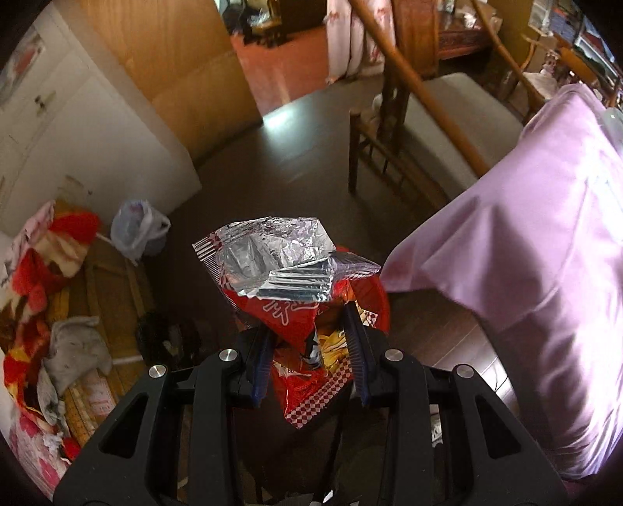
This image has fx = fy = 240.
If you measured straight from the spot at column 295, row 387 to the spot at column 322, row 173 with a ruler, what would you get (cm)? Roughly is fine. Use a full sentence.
The straight-line distance between the spot at column 295, row 387 and the spot at column 322, row 173 is 106 centimeters.
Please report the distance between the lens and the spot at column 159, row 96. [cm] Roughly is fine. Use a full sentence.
Looking through the camera, the spot at column 159, row 96 is about 84 centimeters away.
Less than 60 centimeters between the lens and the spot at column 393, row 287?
yes
